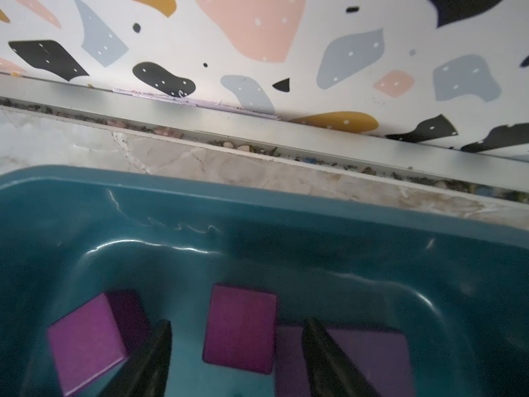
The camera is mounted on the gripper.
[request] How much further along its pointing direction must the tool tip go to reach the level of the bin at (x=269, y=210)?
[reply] 0.7 cm.
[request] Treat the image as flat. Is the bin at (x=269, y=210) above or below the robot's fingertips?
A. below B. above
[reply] B. above
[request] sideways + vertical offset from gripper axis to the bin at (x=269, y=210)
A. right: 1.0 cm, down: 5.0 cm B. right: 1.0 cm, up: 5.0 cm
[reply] B. right: 1.0 cm, up: 5.0 cm
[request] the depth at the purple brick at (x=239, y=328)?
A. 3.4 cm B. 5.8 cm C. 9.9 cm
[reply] C. 9.9 cm
